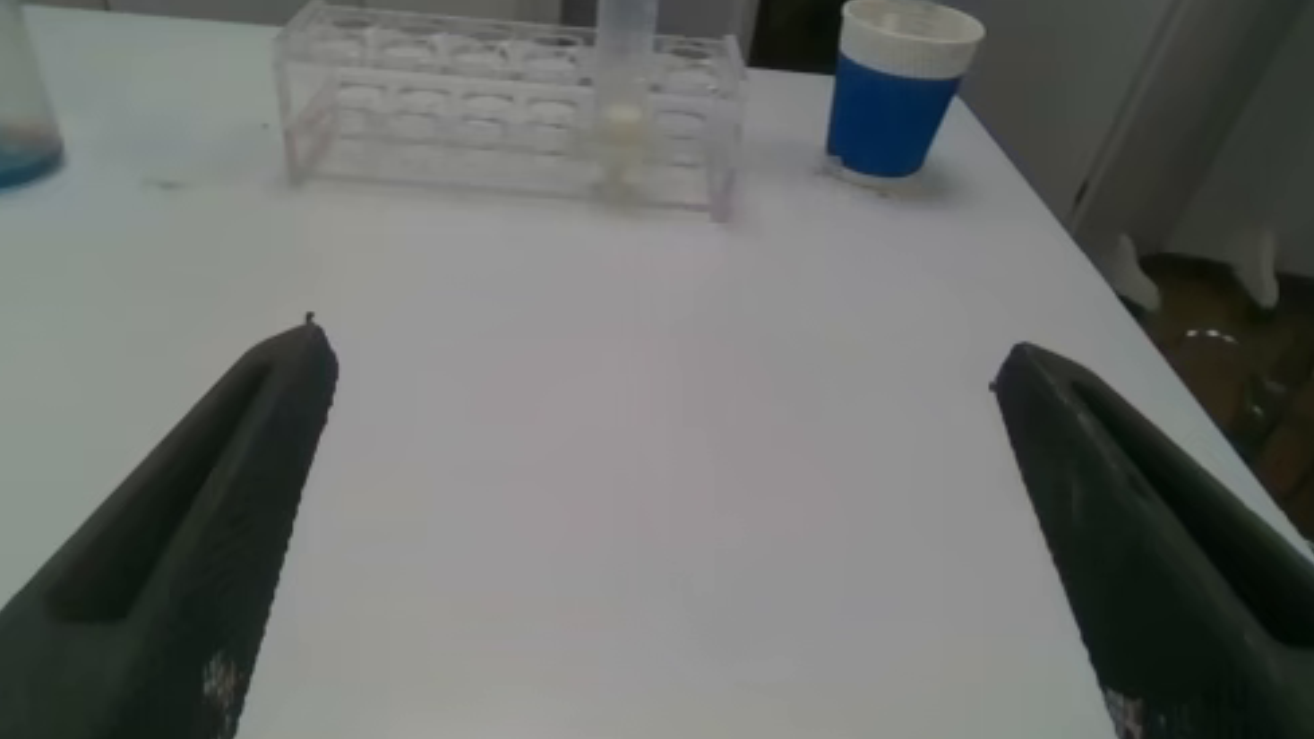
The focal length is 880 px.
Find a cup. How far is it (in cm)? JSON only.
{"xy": [906, 41], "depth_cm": 45.4}
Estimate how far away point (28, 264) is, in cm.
39.3
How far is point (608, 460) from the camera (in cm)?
32.6
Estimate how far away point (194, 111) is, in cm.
52.5
